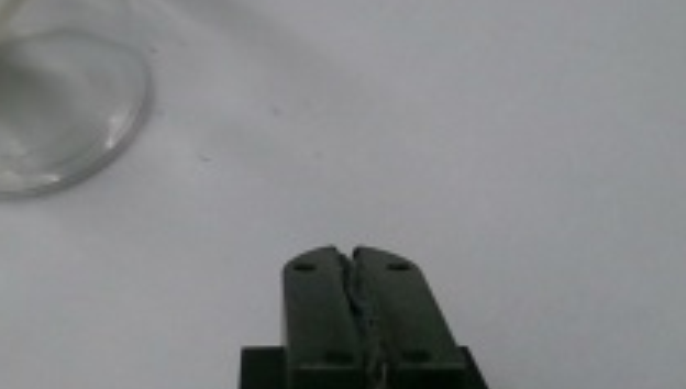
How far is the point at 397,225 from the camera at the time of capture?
19.8 cm

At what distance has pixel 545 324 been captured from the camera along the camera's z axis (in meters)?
0.179

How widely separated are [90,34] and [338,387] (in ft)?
0.503

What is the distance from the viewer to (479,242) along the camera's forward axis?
0.194 m

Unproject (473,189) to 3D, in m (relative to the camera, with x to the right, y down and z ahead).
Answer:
(0.036, -0.001, 0.204)

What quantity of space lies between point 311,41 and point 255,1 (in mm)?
29

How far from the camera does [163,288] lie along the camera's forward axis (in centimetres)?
18.8

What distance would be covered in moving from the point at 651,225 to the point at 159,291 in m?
0.131

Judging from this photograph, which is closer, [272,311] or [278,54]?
[272,311]

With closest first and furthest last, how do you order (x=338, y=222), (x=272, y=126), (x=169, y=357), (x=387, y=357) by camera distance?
(x=387, y=357), (x=169, y=357), (x=338, y=222), (x=272, y=126)

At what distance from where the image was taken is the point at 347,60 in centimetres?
23.6

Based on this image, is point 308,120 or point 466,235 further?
point 308,120

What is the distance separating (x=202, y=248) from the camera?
0.639ft

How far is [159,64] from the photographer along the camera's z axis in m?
0.239

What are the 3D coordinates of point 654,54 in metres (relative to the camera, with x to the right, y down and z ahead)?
(0.095, -0.042, 0.233)

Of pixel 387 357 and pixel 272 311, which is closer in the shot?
pixel 387 357

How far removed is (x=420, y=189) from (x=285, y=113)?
50 mm

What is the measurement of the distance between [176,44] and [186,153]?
0.048 metres

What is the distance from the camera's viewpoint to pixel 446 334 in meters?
0.083

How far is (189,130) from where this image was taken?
0.725ft

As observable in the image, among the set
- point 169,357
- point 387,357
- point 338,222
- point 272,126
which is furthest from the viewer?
point 272,126

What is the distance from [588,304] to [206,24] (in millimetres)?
153

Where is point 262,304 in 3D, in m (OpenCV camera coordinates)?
(-0.021, 0.029, 0.184)
